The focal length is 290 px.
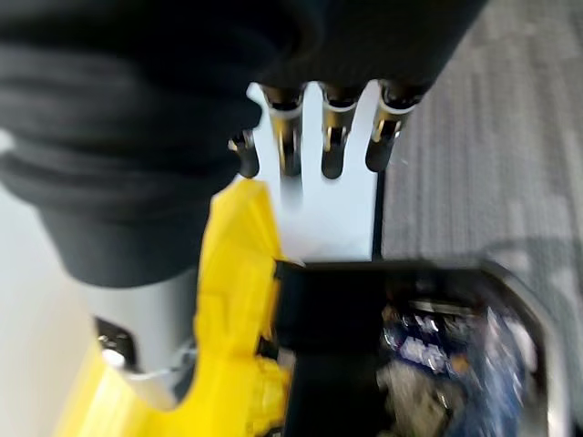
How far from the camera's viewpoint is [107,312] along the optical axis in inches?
2.65

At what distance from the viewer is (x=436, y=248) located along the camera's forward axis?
2.056 ft

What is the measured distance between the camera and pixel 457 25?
0.061m

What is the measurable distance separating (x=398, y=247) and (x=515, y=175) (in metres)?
0.263

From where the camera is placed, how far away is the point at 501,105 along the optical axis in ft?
2.025

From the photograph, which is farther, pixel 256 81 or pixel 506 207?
pixel 506 207

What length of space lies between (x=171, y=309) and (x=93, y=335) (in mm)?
249

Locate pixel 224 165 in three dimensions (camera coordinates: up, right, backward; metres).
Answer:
(0.014, -0.012, -0.062)

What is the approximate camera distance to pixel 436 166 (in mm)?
675

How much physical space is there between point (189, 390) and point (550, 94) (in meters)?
0.806

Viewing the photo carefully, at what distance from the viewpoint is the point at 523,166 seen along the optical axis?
56.3 centimetres

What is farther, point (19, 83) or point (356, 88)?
point (356, 88)

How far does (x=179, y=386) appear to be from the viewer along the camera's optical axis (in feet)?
0.300

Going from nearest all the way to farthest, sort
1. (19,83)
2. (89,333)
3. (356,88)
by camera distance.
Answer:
(19,83), (356,88), (89,333)

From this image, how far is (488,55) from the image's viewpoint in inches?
26.04

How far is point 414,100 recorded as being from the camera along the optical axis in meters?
0.108

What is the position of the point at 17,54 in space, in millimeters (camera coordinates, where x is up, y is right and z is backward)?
(26, -38, -40)

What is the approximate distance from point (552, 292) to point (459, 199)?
0.769 feet

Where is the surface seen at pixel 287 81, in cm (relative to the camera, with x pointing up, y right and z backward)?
(3.9, 0.2, -7.5)

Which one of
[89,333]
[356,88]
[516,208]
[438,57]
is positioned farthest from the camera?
[516,208]

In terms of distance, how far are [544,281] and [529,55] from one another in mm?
486

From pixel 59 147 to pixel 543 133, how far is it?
0.772m
